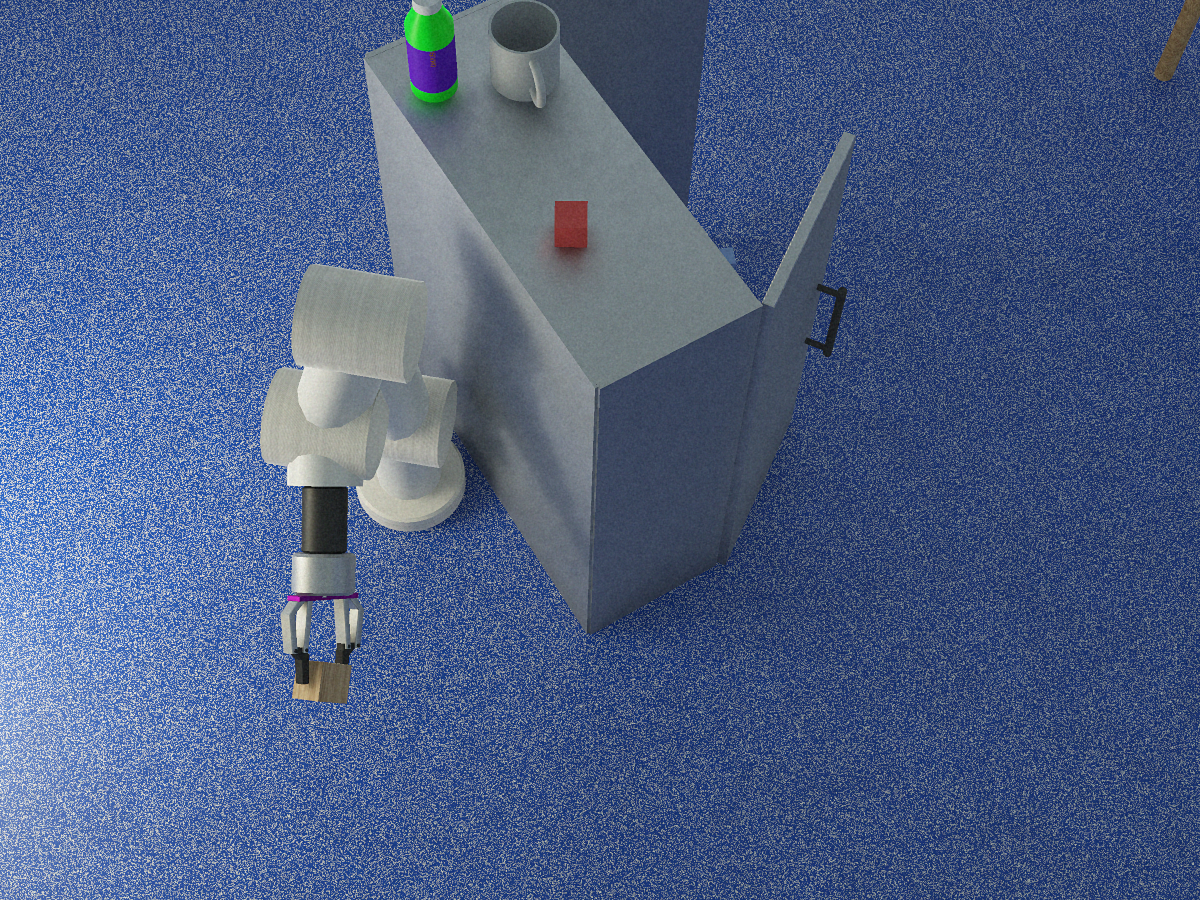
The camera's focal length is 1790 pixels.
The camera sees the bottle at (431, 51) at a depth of 1.83 metres.
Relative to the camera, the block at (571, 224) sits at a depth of 1.79 metres.
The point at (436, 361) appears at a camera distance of 2.31 metres.
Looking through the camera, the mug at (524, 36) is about 1.92 metres away.
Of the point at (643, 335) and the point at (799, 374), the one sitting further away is the point at (799, 374).
